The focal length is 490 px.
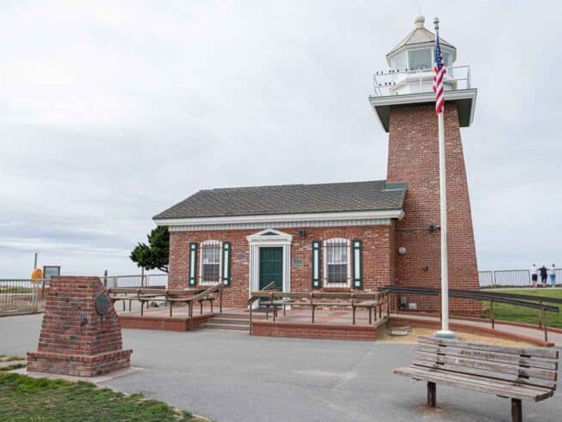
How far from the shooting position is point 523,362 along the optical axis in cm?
542

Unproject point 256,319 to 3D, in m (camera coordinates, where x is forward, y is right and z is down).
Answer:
(13.81, -0.68, 3.04)

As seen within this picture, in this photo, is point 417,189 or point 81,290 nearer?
point 81,290

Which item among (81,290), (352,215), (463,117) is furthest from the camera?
(463,117)

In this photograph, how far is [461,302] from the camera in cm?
1683

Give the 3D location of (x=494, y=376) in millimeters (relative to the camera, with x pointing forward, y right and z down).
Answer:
(5657, 2511, 1948)

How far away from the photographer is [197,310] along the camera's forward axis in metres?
15.9

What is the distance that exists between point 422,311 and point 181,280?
8731mm

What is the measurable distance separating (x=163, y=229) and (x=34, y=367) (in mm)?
21457

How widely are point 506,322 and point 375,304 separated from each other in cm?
429

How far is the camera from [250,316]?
13.0 m

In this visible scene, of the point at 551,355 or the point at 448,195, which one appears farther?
the point at 448,195

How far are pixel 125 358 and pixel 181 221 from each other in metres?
10.1

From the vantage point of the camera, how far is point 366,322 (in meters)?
12.8

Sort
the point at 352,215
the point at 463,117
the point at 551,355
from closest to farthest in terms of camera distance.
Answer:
1. the point at 551,355
2. the point at 352,215
3. the point at 463,117

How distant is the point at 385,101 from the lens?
18036mm

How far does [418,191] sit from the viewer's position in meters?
17.5

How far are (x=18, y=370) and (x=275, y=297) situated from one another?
6342 millimetres

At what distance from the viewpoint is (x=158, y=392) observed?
22.3ft

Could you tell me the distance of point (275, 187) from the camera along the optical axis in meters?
20.5

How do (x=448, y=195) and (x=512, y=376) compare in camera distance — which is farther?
(x=448, y=195)

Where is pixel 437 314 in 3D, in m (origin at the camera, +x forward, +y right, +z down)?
(15.90, 5.14, 3.39)

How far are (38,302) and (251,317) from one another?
11.0m
